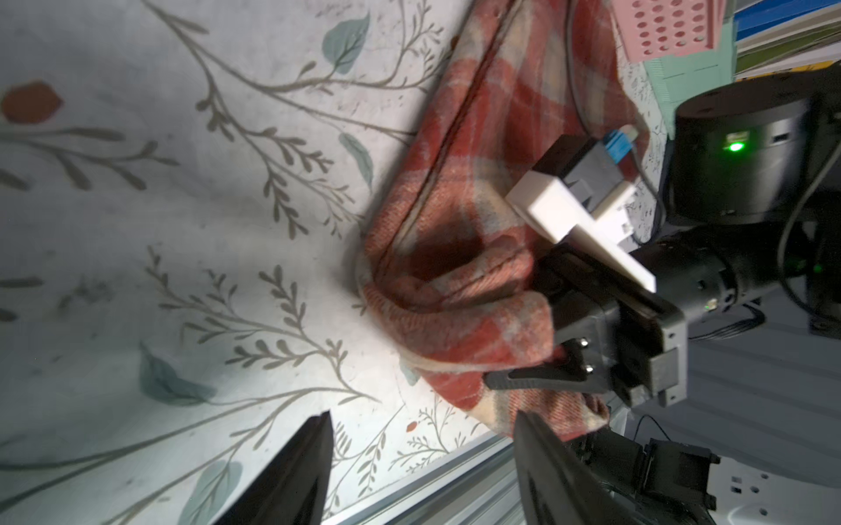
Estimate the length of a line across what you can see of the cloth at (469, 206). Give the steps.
Real span ≈ 21.6 cm
Opposite edges: (455, 49), (490, 427)
Apparent span = sqrt((490 - 455)^2 + (427 - 49)^2) = 380 px
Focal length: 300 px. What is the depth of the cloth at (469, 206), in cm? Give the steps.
Distance from the camera = focal length * real span / apparent span = 300 * 21.6 / 380 = 17.1 cm
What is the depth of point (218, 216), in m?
0.100
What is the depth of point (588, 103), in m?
0.263
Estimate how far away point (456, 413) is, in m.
0.207
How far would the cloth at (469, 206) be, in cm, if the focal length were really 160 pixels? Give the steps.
Distance from the camera = focal length * real span / apparent span = 160 * 21.6 / 380 = 9.1 cm
